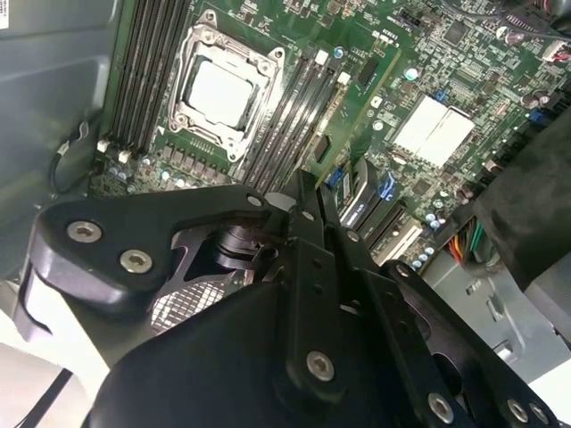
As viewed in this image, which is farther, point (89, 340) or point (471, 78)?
point (471, 78)

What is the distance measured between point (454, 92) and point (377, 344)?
0.773ft

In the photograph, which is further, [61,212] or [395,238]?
[395,238]

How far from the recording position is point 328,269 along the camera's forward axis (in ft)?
0.315

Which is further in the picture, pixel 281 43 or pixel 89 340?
pixel 281 43

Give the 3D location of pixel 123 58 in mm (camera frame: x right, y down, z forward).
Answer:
(-127, -121, 278)

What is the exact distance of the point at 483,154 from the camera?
0.278 m

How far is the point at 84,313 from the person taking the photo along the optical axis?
6.9 centimetres

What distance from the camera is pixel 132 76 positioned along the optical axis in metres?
0.285

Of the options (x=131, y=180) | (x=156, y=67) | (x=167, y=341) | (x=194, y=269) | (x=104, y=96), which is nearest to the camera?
(x=167, y=341)

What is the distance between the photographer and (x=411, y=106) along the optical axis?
26.8 centimetres

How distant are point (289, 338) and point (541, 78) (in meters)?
0.277

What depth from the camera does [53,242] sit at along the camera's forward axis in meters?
0.068

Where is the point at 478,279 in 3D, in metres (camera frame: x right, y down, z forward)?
(0.149, 0.052, 0.269)

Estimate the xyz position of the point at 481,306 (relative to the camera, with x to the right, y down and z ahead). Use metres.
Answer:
(0.143, 0.069, 0.254)

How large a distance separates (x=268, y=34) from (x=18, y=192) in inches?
8.45

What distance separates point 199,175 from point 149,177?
0.052 m

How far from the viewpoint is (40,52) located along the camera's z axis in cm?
20.9

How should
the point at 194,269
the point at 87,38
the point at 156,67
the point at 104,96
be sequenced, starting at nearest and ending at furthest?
the point at 194,269 < the point at 87,38 < the point at 156,67 < the point at 104,96

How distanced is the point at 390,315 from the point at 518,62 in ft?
0.794

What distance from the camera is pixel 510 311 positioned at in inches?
8.98

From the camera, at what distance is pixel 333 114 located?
10.99 inches

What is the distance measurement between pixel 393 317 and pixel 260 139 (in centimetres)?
23.4
